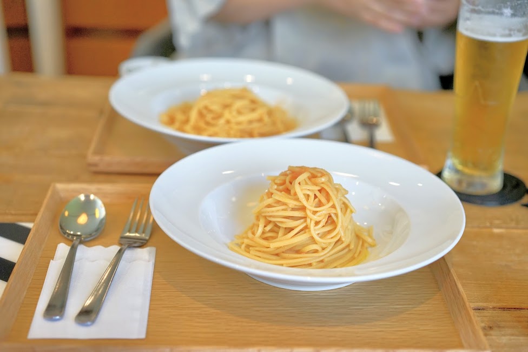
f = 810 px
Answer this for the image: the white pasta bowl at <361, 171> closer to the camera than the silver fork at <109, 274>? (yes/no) No.
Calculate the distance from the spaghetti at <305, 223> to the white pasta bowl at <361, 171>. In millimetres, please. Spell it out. One hundred one millimetres.
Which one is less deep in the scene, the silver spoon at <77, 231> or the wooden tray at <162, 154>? The silver spoon.
